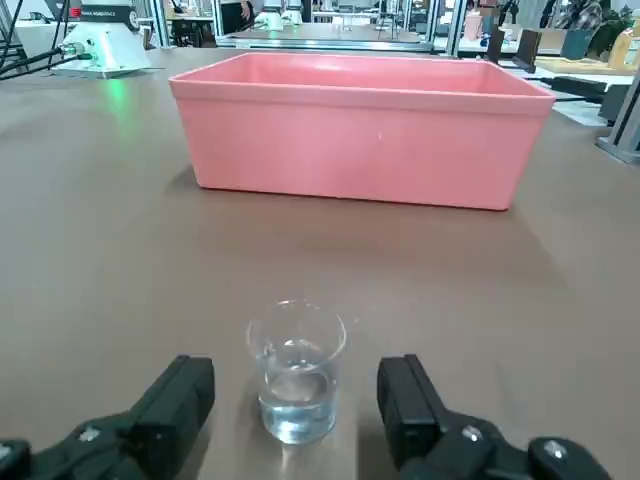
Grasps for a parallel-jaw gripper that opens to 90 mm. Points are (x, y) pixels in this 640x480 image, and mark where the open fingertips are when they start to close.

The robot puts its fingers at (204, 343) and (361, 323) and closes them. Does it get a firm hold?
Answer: No

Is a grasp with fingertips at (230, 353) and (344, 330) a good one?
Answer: No

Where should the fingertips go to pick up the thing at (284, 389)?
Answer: [[233, 390], [361, 364]]

